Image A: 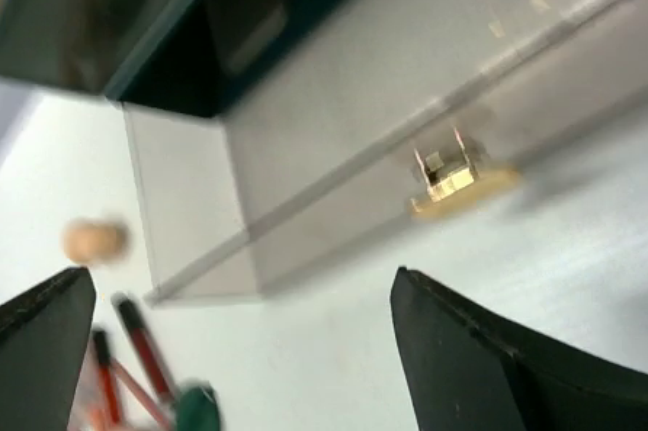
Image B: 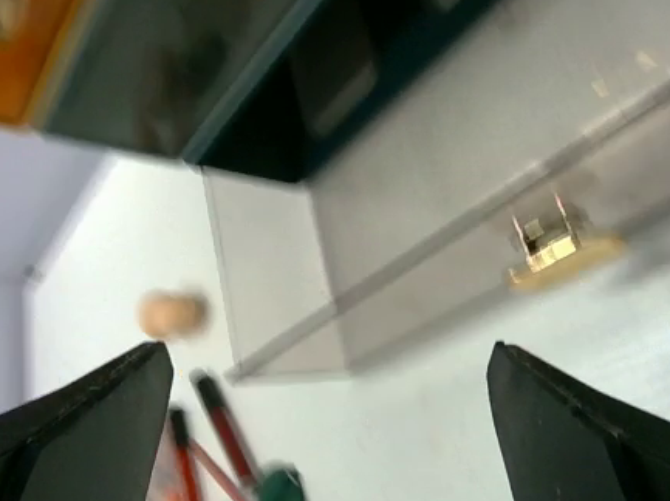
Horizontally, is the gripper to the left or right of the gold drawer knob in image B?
Left
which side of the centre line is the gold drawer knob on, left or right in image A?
Right
